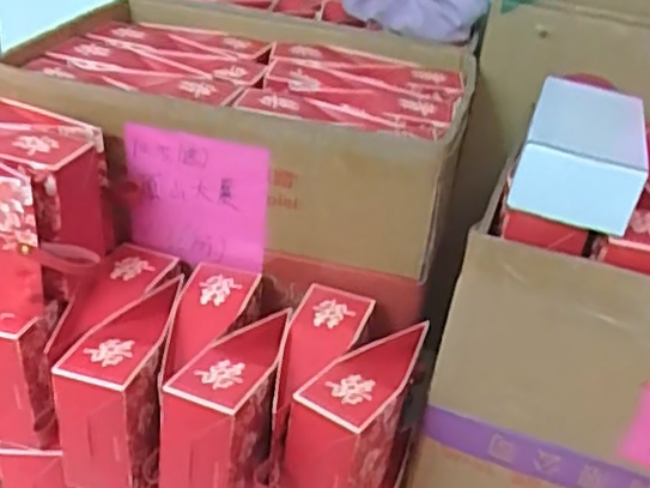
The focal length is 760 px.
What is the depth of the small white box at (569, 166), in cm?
67.4
